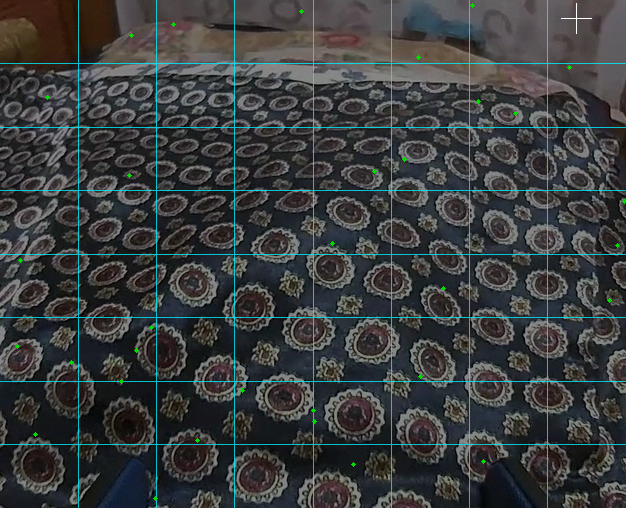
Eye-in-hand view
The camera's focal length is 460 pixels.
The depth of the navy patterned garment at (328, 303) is 5.5 inches.
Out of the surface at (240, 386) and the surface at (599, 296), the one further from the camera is the surface at (599, 296).
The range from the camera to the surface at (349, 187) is 6.9 inches.
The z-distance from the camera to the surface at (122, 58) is 45.7 inches.
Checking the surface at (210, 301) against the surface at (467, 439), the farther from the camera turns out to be the surface at (210, 301).
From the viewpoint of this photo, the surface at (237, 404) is 4.6 inches away.
